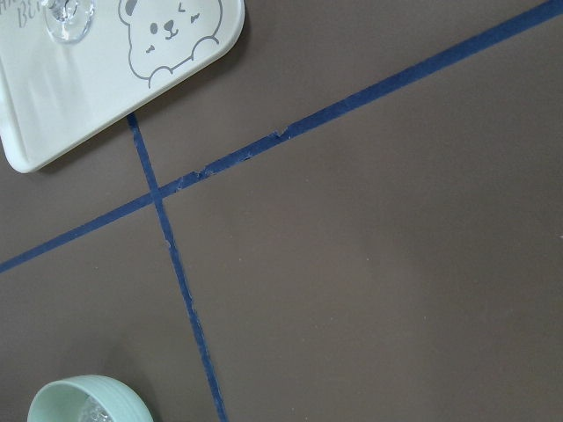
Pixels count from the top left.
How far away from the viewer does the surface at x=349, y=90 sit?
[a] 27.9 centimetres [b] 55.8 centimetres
[a] 27.9 centimetres
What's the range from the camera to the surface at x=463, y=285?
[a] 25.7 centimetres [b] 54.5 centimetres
[a] 25.7 centimetres
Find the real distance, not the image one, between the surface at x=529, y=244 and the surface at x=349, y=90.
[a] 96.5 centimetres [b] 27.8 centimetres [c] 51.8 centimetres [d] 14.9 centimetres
[d] 14.9 centimetres
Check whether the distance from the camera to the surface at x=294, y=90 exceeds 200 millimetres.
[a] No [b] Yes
[b] Yes
